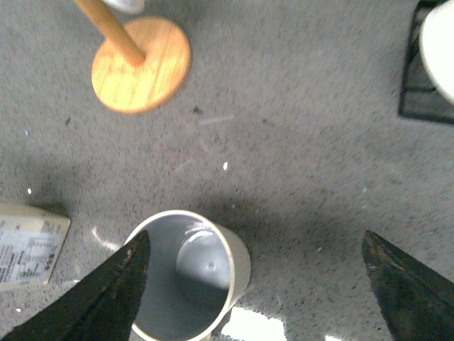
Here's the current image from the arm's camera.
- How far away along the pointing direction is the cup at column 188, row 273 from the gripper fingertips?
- 10.6 centimetres
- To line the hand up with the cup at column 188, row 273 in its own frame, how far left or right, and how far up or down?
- left: 4.5 centimetres / down: 14.3 centimetres
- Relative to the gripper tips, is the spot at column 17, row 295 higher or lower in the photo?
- lower
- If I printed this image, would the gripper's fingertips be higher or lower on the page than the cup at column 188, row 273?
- higher
